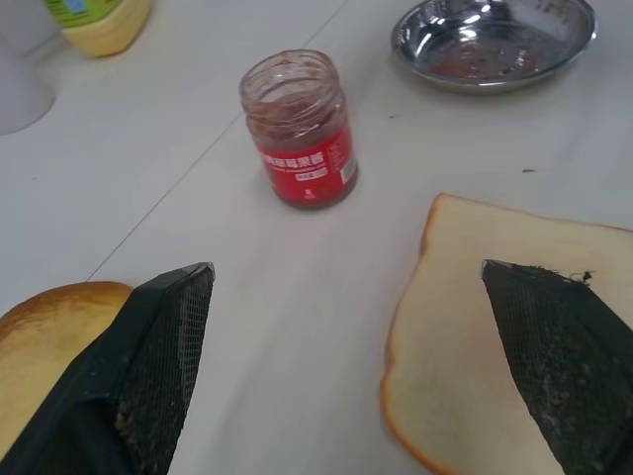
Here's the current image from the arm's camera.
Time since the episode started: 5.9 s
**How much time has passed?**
5.9 s

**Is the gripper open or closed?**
The gripper is open.

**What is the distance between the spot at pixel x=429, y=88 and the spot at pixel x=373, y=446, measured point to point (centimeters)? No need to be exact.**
25 cm

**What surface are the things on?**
They are on a white tabletop.

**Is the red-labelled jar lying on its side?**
No, the jar is standing upright.

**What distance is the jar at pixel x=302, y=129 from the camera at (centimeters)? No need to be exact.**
20 cm

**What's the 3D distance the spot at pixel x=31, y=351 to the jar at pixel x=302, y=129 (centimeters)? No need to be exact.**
19 cm

